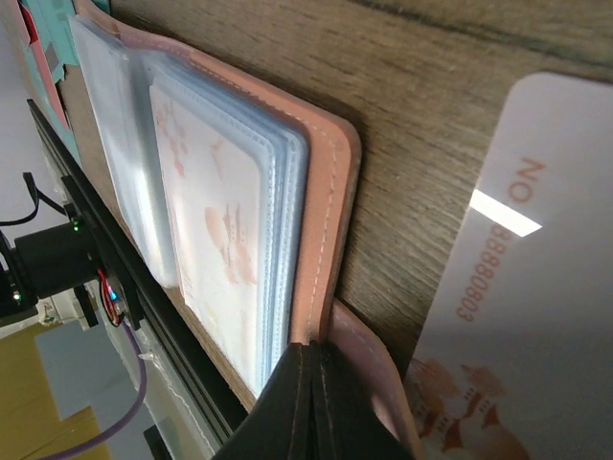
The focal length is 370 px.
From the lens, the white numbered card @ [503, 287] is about 52 millimeters away.
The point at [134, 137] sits 118 millimeters from the camera.
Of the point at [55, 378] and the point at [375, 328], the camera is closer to the point at [375, 328].
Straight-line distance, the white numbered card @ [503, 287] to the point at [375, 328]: 31 millimeters.
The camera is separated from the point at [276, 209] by 75 millimeters.
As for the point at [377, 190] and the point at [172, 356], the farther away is the point at [172, 356].
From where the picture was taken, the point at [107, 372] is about 3325 millimeters away.
